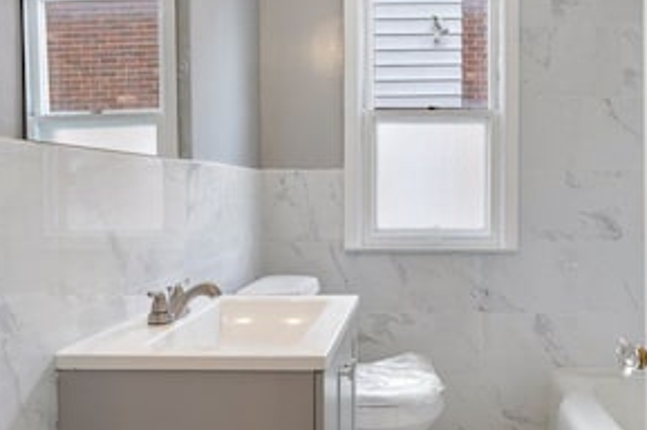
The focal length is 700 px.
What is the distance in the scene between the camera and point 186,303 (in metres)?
1.83

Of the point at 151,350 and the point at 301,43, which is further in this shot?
the point at 301,43

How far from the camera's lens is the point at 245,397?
1.36m

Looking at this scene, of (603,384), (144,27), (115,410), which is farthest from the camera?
(603,384)

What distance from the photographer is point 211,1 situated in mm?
2417

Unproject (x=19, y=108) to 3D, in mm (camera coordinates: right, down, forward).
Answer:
(-521, -187, 1300)

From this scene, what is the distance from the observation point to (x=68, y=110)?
1462mm

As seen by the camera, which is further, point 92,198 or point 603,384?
point 603,384

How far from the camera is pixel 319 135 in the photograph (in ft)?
10.2

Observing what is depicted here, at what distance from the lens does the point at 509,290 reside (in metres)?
3.00

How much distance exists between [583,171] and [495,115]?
0.45 metres

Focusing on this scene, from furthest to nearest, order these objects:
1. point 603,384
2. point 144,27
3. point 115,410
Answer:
point 603,384
point 144,27
point 115,410

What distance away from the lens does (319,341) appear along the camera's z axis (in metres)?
1.50

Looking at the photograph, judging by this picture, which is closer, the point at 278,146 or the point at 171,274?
the point at 171,274

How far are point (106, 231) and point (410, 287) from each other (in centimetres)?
172

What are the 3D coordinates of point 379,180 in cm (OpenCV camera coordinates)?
(26, -16, 314)

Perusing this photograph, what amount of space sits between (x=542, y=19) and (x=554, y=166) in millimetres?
646

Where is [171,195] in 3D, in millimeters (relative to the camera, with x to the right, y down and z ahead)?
(-407, -54, 2001)

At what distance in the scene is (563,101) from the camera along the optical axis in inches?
116

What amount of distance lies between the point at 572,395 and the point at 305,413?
5.59 ft

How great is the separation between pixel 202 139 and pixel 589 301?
70.1 inches

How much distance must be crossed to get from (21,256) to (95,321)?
1.03 ft

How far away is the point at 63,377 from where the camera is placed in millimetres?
1398
